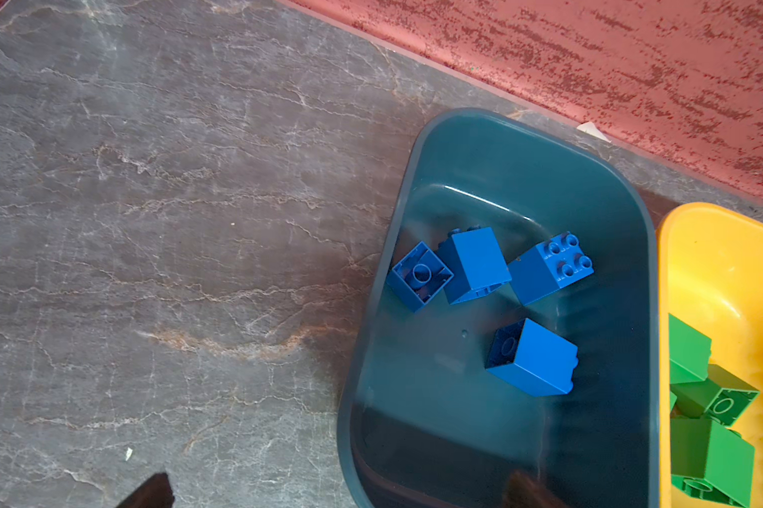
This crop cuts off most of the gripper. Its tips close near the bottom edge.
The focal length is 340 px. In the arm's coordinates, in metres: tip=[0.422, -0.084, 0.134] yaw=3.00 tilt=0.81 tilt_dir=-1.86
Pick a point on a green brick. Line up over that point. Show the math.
Green brick: at (714, 458)
Where the gripper would land: (304, 456)
Offset right in the image ≈ 0.252 m
Offset up in the image ≈ -0.004 m
Image right, in the arm's axes = (cos(yaw), sin(yaw)) = (cos(3.00), sin(3.00)) = (-0.990, 0.141)
Image up, in the arm's axes = (-sin(yaw), cos(yaw)) = (-0.141, -0.990)
Move = offset right × image right + offset up × image up = 0.252 × (-0.990, 0.141) + (-0.004) × (-0.141, -0.990) = (-0.249, 0.039) m
Target = tip + move = (0.422, -0.084) + (-0.249, 0.039) = (0.173, -0.045) m
Distance to move = √((-0.249)² + 0.039²) = 0.252 m
Lined up before the move (within 0.02 m)? 0.252 ≥ 0.02, so no
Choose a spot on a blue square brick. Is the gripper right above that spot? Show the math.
Blue square brick: at (469, 251)
Where the gripper would land: (304, 456)
Offset right in the image ≈ 0.106 m
Offset up in the image ≈ 0.118 m
Image right, in the arm's axes = (cos(yaw), sin(yaw)) = (cos(3.00), sin(3.00)) = (-0.990, 0.141)
Image up, in the arm's axes = (-sin(yaw), cos(yaw)) = (-0.141, -0.990)
Move = offset right × image right + offset up × image up = 0.106 × (-0.990, 0.141) + 0.118 × (-0.141, -0.990) = (-0.122, -0.102) m
Target = tip + move = (0.422, -0.084) + (-0.122, -0.102) = (0.300, -0.186) m
Distance to move = √((-0.122)² + (-0.102)²) = 0.159 m
Lined up (within 0.02 m)? 0.159 ≥ 0.02, so no
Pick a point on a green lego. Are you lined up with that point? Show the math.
Green lego: at (690, 345)
Where the gripper would land: (304, 456)
Offset right in the image ≈ 0.260 m
Offset up in the image ≈ 0.062 m
Image right, in the arm's axes = (cos(yaw), sin(yaw)) = (cos(3.00), sin(3.00)) = (-0.990, 0.141)
Image up, in the arm's axes = (-sin(yaw), cos(yaw)) = (-0.141, -0.990)
Move = offset right × image right + offset up × image up = 0.260 × (-0.990, 0.141) + 0.062 × (-0.141, -0.990) = (-0.266, -0.025) m
Target = tip + move = (0.422, -0.084) + (-0.266, -0.025) = (0.156, -0.109) m
Distance to move = √((-0.266)² + (-0.025)²) = 0.267 m
Lined up (within 0.02 m)? 0.267 ≥ 0.02, so no
